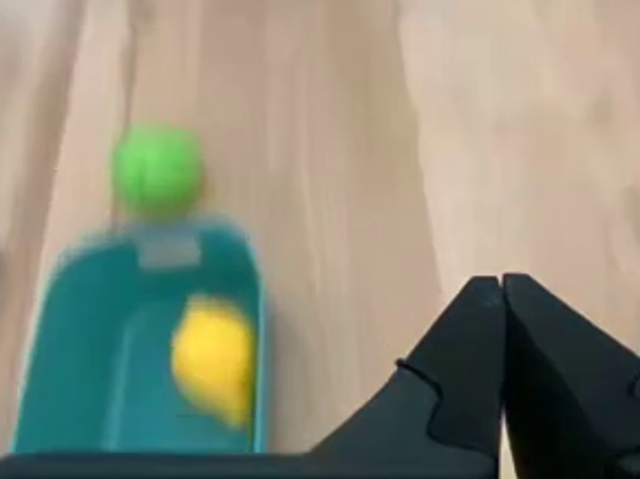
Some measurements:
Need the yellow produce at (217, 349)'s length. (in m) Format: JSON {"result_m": 0.055}
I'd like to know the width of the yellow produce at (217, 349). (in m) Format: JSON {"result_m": 0.039}
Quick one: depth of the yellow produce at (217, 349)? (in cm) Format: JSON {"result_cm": 33.3}
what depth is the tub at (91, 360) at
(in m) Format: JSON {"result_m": 0.366}
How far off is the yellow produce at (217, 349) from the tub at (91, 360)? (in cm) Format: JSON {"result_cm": 8.4}
